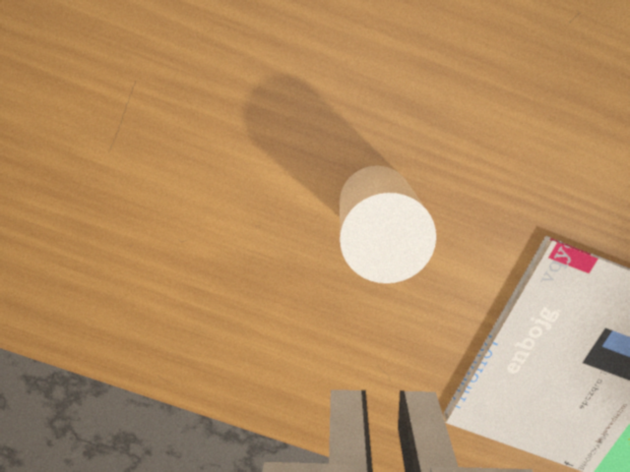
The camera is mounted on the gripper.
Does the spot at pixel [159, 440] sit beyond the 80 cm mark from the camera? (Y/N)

Y

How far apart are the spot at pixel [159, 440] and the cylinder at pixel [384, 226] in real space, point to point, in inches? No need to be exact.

48

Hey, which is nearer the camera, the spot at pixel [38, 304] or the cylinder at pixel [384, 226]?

cylinder at pixel [384, 226]

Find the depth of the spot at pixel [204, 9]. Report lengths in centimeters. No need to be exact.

24

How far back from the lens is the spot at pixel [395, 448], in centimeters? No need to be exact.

32

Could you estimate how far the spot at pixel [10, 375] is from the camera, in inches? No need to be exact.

46

